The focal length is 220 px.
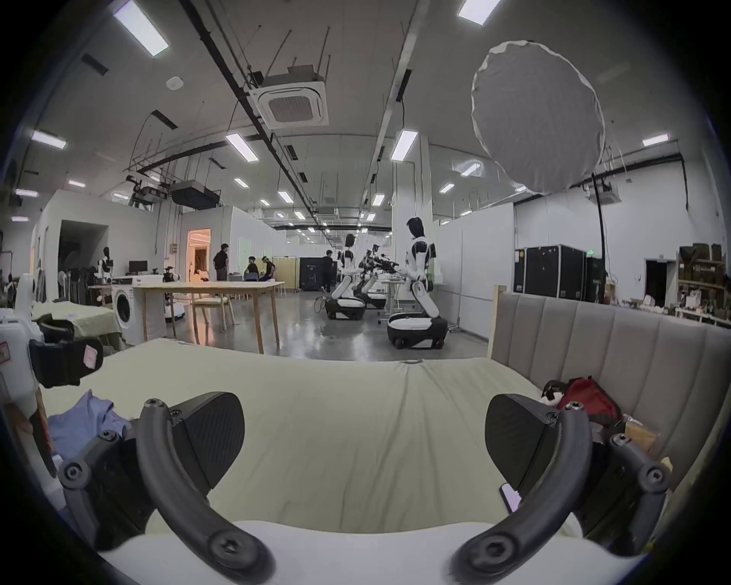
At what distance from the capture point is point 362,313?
12.720 ft

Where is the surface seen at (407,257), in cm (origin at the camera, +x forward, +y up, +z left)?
(259.7, 43.7, -51.5)

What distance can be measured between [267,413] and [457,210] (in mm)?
10245

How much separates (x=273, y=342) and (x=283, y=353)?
0.427 m

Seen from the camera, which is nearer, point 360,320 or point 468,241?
point 468,241

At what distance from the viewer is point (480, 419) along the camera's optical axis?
50.7 cm

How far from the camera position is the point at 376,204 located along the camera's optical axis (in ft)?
23.515

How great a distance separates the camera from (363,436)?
474 millimetres

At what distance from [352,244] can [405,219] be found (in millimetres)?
2588

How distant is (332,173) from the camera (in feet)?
25.586

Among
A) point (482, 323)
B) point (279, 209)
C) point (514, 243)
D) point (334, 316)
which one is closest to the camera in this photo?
point (514, 243)

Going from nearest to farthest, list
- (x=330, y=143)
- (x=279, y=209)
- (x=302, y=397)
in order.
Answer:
(x=302, y=397) → (x=330, y=143) → (x=279, y=209)

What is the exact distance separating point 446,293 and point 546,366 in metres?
3.038

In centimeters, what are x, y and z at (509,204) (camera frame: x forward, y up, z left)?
(207.2, 105.3, -172.6)

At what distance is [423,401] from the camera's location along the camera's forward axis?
0.641 m

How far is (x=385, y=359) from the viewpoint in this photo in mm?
2130

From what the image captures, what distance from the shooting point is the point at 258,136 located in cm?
330.3

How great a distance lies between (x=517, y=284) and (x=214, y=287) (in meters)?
4.984

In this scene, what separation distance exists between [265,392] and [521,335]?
1021 millimetres

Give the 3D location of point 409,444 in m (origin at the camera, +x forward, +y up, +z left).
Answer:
(0.442, -0.374, -0.108)

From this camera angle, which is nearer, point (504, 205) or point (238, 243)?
point (504, 205)

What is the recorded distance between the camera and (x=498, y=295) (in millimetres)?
958

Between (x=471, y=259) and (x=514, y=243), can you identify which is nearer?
(x=514, y=243)
